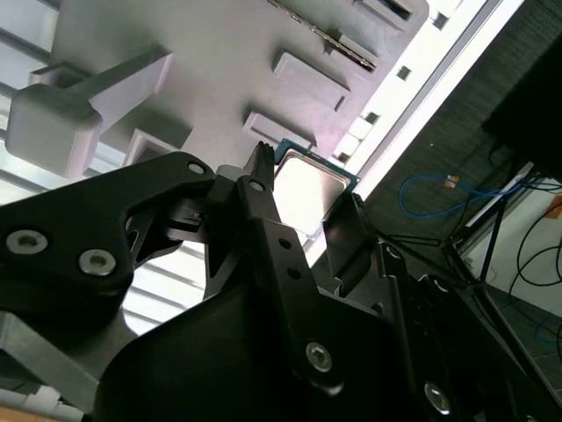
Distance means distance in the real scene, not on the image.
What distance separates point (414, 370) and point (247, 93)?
230mm

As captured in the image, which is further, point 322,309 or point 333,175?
point 333,175

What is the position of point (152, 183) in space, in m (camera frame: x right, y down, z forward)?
(-0.034, -0.007, 0.093)

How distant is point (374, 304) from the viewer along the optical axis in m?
0.100

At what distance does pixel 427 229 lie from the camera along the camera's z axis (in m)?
1.371

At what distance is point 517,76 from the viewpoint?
3.438 feet

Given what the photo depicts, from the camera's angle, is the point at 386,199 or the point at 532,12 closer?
the point at 532,12

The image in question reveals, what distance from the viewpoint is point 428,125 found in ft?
3.745

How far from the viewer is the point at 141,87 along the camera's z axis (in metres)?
0.214

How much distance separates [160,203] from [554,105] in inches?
46.70

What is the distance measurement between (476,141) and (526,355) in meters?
0.669

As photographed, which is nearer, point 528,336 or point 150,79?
point 150,79

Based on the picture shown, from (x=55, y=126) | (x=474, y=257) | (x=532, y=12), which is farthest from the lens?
(x=474, y=257)

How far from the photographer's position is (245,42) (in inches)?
9.51

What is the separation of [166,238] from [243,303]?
0.138 ft

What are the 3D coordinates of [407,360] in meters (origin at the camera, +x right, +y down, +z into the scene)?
(0.027, 0.032, 0.073)

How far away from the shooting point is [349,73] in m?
0.252

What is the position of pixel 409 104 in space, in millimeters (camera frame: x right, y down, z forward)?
(103, -83, 274)

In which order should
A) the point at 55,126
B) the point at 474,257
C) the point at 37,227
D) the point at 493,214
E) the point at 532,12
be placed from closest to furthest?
the point at 37,227 < the point at 55,126 < the point at 532,12 < the point at 493,214 < the point at 474,257

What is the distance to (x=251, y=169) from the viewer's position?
5.18 inches

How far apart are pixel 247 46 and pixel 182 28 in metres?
0.046

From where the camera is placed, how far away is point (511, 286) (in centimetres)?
136.4
